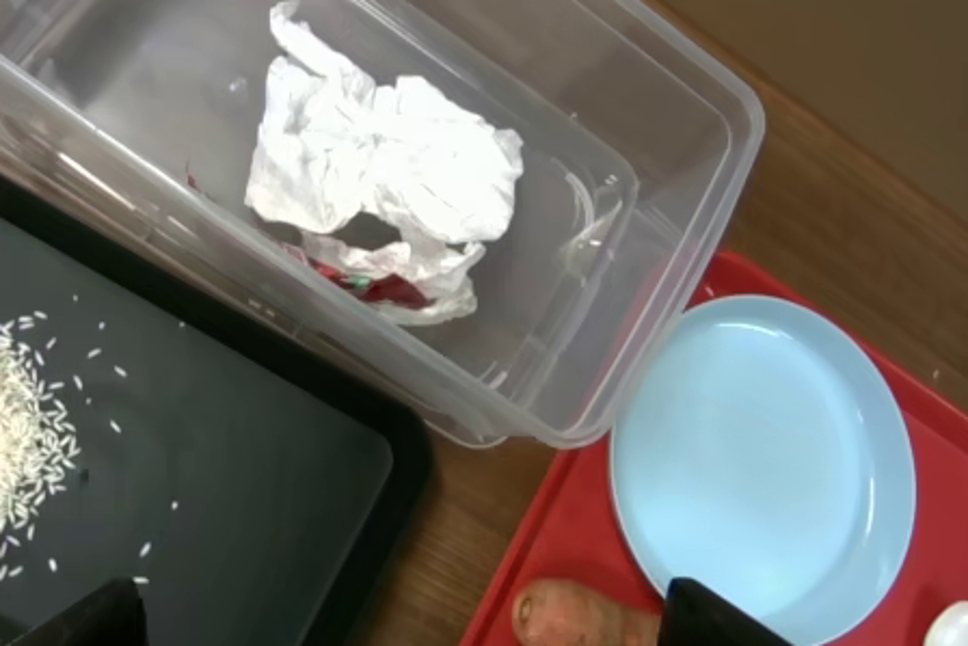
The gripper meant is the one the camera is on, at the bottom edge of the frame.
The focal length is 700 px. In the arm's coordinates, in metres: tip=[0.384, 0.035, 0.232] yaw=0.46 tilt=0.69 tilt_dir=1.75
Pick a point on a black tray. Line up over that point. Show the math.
Black tray: pixel (260, 485)
Spot straight below the gripper: (292, 539)
Gap right in the picture ≈ -0.016 m
Gap up in the picture ≈ 0.025 m
Picture right, in the arm's axes = (cos(yaw), sin(yaw)) = (cos(0.46), sin(0.46)) = (0.896, 0.444)
Picture up, in the arm's axes = (-sin(yaw), cos(yaw)) = (-0.444, 0.896)
Move = gap right * picture right + gap up * picture up = -0.016 * (0.896, 0.444) + 0.025 * (-0.444, 0.896) = (-0.025, 0.015) m
Target = tip + move = (0.384, 0.035) + (-0.025, 0.015) = (0.359, 0.050) m
Distance to move = sqrt((-0.025)^2 + 0.015^2) = 0.029 m
Lined up to begin with (within 0.02 m)? 0.029 >= 0.02, so no
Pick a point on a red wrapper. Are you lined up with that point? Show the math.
Red wrapper: pixel (398, 290)
Spot straight below the gripper: (292, 539)
Gap right in the picture ≈ 0.031 m
Gap up in the picture ≈ 0.096 m
Picture right, in the arm's axes = (cos(yaw), sin(yaw)) = (cos(0.46), sin(0.46)) = (0.896, 0.444)
Picture up, in the arm's axes = (-sin(yaw), cos(yaw)) = (-0.444, 0.896)
Move = gap right * picture right + gap up * picture up = 0.031 * (0.896, 0.444) + 0.096 * (-0.444, 0.896) = (-0.015, 0.100) m
Target = tip + move = (0.384, 0.035) + (-0.015, 0.100) = (0.369, 0.135) m
Distance to move = sqrt((-0.015)^2 + 0.100^2) = 0.101 m
Lined up (within 0.02 m)? 0.101 >= 0.02, so no
